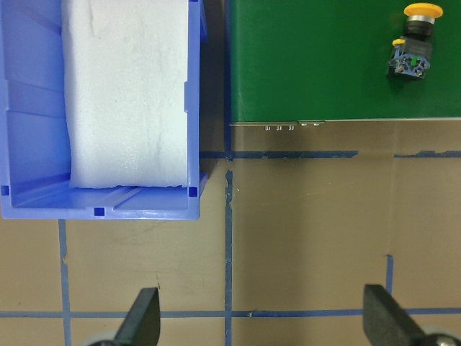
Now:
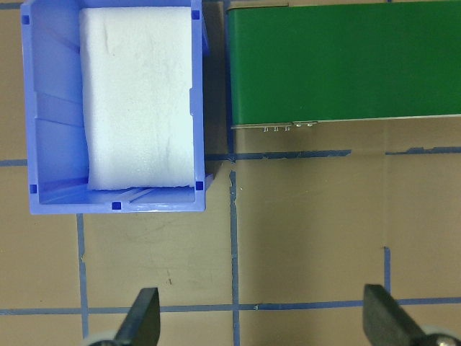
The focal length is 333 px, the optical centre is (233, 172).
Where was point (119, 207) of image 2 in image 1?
[102, 214]
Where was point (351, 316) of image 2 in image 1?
[350, 325]
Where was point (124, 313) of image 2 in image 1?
[110, 317]
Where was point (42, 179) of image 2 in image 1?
[16, 179]
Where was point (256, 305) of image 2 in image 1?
[249, 313]
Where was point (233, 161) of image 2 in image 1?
[230, 160]
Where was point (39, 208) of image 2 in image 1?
[11, 212]
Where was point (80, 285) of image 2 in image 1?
[62, 287]
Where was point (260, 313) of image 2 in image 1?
[254, 321]
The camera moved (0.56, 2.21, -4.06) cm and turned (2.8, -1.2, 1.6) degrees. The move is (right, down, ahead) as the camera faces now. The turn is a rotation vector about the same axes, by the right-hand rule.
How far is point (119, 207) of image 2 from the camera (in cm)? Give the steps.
Same point in image 1: (102, 214)
Lens distortion: small
Without the rotation = (102, 214) rotated by (-2.8, 1.2, -1.6) degrees = (110, 234)
Disparity in y = 234 - 207 = 27 px
Pixels from centre = 234 - 172 = 62 px
Depth = (focal length * move down - pixels from centre * move ahead) / disparity = (333 * 2.21 - 62 * (-4.06)) / 27 = (735.93 - (-251.72)) / 27 = 987.65 / 27 = 36.6 cm
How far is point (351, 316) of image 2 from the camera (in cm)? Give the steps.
Same point in image 1: (350, 325)
Lens distortion: small
Without the rotation = (350, 325) rotated by (-2.8, 1.2, -1.6) degrees = (365, 343)
Disparity in y = 343 - 316 = 27 px
Pixels from centre = 343 - 172 = 171 px
Depth = (focal length * move down - pixels from centre * move ahead) / disparity = (333 * 2.21 - 171 * (-4.06)) / 27 = (735.93 - (-694.26)) / 27 = 1430.19 / 27 = 53.0 cm
